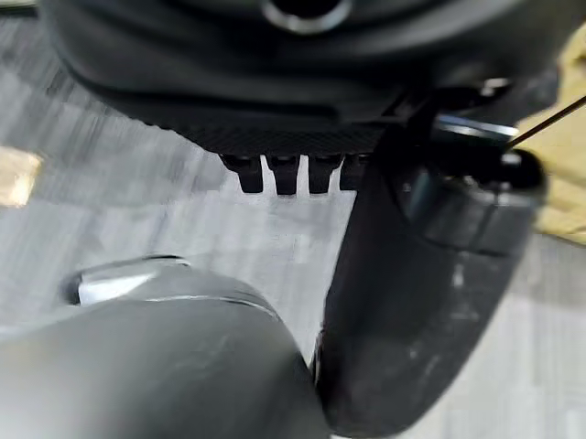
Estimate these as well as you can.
Q1. i need the depth for pixel 45,129
Answer in m.
A1. The depth is 0.605 m.

Q2. what is distance of pixel 550,309 to the camera
Answer in m.
A2. 0.810 m.

Q3. How far from pixel 83,308 is pixel 45,129, in m?
A3. Estimated: 0.757 m.

Q4. What's the 3D distance pixel 223,120 to pixel 324,49, in m?
A4. That's roughly 0.029 m.

